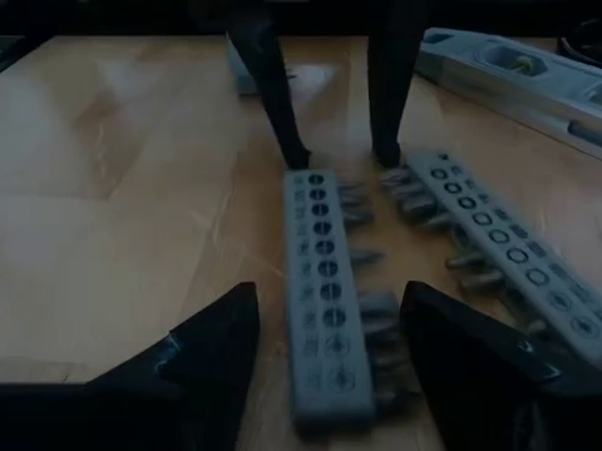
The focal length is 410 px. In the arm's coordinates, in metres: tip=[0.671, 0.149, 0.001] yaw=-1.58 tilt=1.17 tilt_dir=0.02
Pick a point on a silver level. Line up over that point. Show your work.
Silver level: at (565, 100)
Where the gripper would land: (333, 297)
Offset right in the picture ≈ 0.097 m
Offset up in the picture ≈ 0.086 m
Picture right, in the arm's axes = (cos(yaw), sin(yaw)) = (cos(-1.58), sin(-1.58)) = (-0.009, -1.000)
Picture up, in the arm's axes = (-sin(yaw), cos(yaw)) = (1.000, -0.009)
Move = offset right * picture right + offset up * picture up = 0.097 * (-0.009, -1.000) + 0.086 * (1.000, -0.009) = (0.085, -0.098) m
Goal = tip + move = (0.671, 0.149) + (0.085, -0.098) = (0.756, 0.051) m
Length of the move = sqrt(0.085^2 + (-0.098)^2) = 0.130 m
Lined up before the move (within 0.02 m)? 0.130 >= 0.02, so no
